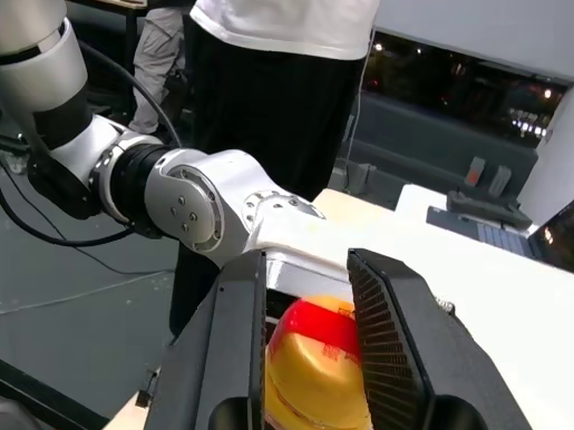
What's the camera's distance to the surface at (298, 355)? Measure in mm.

Approximately 89 mm

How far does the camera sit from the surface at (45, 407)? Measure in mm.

Approximately 521 mm

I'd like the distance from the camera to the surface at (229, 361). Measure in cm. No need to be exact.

Approximately 6 cm

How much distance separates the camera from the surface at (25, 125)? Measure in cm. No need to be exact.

Approximately 28 cm

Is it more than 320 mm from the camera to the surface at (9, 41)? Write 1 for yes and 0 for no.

0

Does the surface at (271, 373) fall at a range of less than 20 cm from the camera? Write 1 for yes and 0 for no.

1

